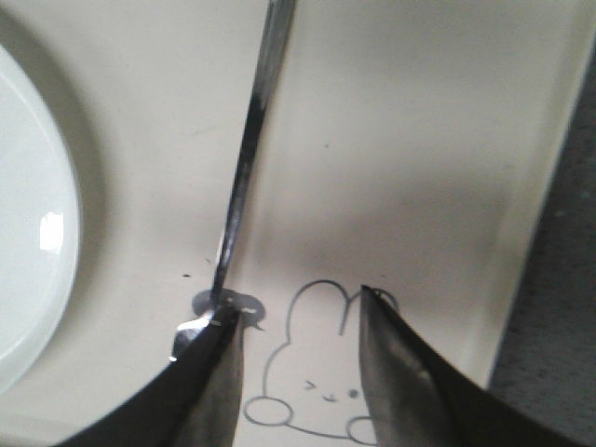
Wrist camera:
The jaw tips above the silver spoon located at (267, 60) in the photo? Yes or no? No
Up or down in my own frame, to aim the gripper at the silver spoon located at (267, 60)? Up
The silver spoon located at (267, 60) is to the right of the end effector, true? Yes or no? No
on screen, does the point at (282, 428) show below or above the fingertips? Below
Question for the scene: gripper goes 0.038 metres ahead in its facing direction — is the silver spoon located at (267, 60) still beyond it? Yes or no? Yes
